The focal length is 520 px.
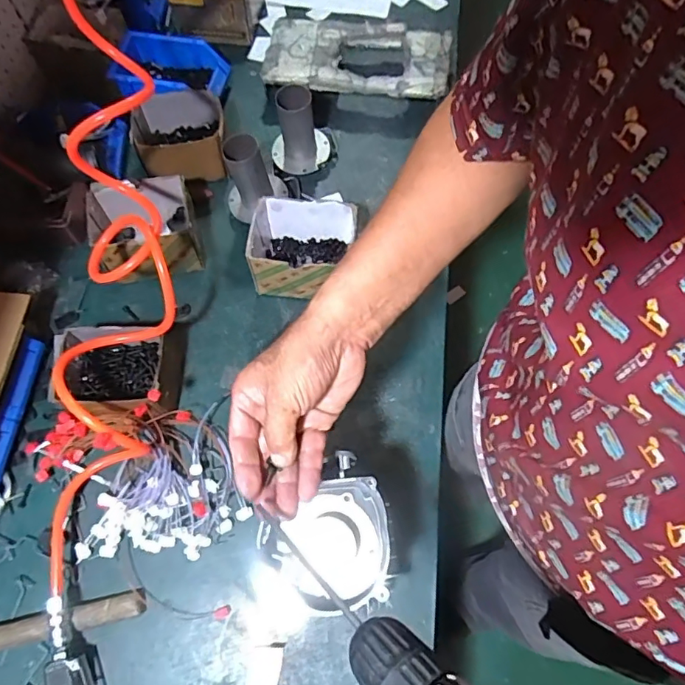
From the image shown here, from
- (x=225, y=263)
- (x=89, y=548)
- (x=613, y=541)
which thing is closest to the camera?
(x=613, y=541)

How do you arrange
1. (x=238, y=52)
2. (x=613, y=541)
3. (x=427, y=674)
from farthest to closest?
1. (x=238, y=52)
2. (x=613, y=541)
3. (x=427, y=674)

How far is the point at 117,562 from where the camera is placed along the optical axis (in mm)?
626

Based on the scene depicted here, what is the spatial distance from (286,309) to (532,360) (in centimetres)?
50.8

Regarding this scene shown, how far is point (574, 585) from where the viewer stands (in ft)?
1.20

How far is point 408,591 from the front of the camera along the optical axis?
63.4 cm

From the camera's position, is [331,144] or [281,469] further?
[331,144]

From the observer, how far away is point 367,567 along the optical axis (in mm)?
484

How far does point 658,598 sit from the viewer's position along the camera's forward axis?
0.30 metres

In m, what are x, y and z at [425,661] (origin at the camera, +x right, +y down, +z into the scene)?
(0.041, 0.161, 0.267)

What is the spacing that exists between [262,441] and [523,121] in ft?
1.00

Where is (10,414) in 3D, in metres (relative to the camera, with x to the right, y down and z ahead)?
(-0.437, 0.095, 0.661)

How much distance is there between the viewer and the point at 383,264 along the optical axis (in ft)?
1.29

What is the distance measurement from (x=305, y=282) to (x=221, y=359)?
0.16 metres

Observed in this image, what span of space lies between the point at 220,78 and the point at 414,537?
83.7 centimetres

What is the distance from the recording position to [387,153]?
0.90 metres

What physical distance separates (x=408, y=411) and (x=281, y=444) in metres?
0.35

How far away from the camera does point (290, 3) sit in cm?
105.6

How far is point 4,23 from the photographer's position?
2.627 ft

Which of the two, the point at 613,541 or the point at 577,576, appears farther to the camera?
the point at 577,576

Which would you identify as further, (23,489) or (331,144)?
(331,144)

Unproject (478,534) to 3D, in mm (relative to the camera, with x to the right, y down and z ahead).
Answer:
(329, 469, 1294)

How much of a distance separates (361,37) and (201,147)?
386 mm
